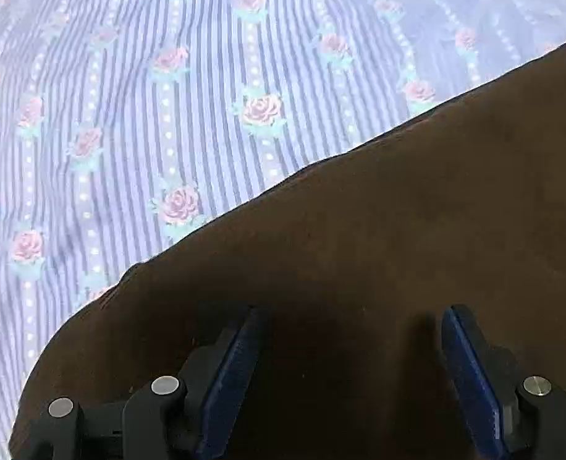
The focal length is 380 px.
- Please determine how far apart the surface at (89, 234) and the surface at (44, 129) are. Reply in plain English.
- 78 mm
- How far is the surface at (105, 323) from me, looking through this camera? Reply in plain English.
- That's 117 mm.
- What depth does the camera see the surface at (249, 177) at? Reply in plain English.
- I'd estimate 185 mm.
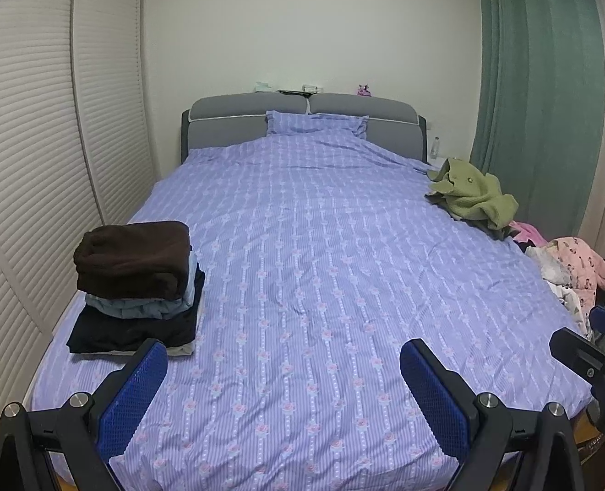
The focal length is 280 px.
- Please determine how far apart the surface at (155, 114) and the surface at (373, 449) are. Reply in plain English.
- 2501 mm
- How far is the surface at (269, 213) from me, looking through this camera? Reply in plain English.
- That's 1019 mm.
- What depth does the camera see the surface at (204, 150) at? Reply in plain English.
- I'd estimate 1725 mm.
